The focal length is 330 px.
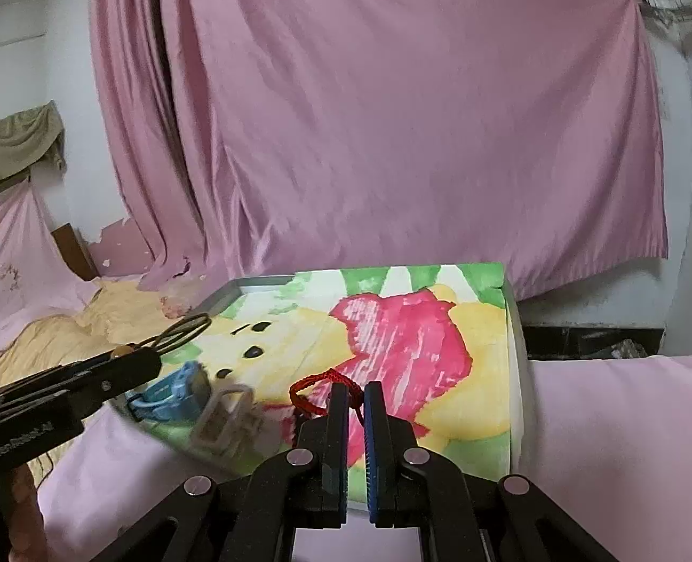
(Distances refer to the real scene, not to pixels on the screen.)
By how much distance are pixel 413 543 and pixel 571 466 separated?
0.360 feet

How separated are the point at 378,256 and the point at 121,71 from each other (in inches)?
57.98

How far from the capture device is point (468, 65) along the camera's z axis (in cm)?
70.5

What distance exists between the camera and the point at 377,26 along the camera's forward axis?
727 millimetres

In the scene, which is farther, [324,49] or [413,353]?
[324,49]

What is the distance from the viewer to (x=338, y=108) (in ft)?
2.787

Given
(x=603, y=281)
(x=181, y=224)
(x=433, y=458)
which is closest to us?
(x=433, y=458)

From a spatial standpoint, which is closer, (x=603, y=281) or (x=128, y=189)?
(x=603, y=281)

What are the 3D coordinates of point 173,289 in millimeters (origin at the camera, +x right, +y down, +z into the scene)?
(-697, 23, 1197)

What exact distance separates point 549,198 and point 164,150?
4.648 feet

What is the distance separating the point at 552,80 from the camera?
2.086 ft

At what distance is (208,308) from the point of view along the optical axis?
39.2cm

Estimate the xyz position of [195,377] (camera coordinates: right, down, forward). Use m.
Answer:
(-0.124, 0.077, 0.242)

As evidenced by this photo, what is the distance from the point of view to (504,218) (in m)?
0.835

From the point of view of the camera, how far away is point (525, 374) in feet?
0.619

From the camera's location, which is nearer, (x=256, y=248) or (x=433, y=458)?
(x=433, y=458)

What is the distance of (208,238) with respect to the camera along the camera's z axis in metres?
1.140

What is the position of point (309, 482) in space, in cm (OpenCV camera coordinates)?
(-0.9, 5.0, 7.1)

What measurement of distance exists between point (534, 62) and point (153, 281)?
1871mm

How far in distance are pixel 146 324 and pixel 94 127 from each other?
4.164ft

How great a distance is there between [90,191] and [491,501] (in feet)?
7.803

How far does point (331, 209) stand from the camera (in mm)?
944

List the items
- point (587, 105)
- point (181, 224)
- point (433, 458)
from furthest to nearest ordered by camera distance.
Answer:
point (181, 224) > point (587, 105) > point (433, 458)
